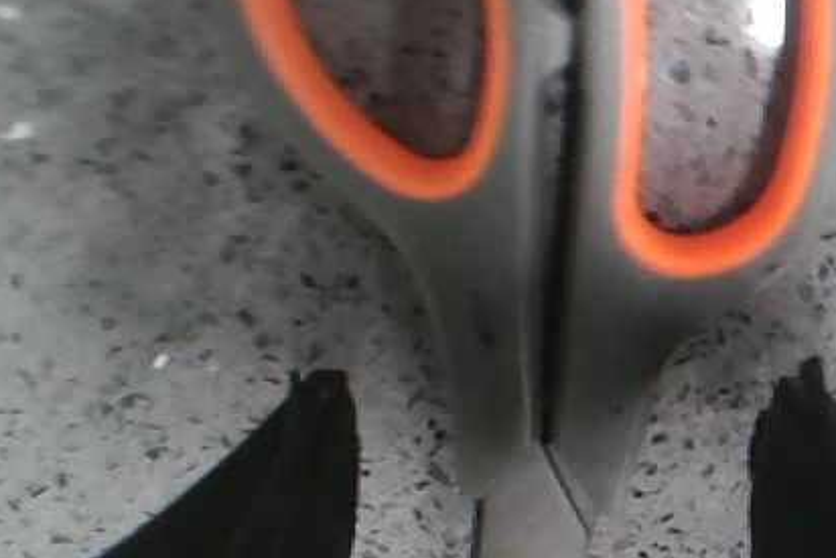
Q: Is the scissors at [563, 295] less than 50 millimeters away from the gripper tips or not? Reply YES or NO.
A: YES
